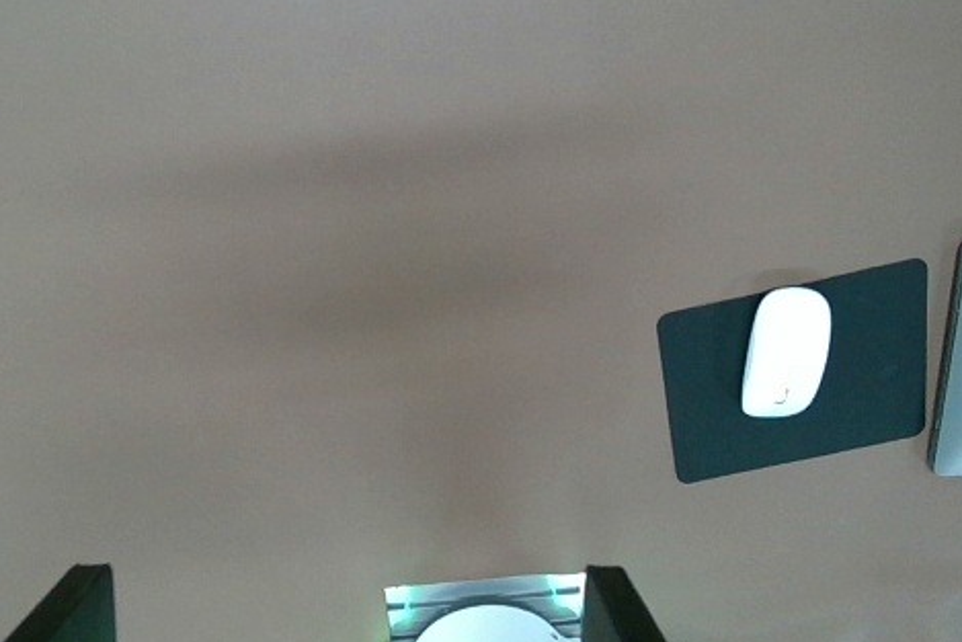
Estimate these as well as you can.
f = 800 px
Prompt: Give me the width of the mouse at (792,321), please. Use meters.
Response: approx. 0.059 m

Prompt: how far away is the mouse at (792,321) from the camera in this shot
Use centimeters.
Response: approx. 59.0 cm

